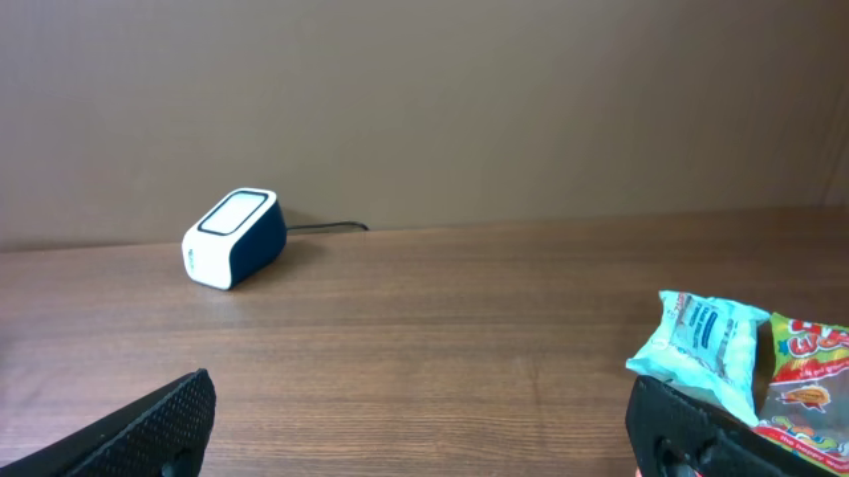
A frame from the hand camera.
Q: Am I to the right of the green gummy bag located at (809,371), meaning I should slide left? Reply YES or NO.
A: NO
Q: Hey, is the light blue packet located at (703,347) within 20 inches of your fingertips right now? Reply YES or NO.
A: YES
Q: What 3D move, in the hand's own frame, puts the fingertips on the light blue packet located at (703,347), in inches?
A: 8.5 to the right, 5.6 down, 7.6 forward
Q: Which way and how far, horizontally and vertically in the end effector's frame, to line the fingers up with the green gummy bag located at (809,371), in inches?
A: 10.8 to the right, 5.5 down
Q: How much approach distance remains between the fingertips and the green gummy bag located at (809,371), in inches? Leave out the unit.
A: 6.5
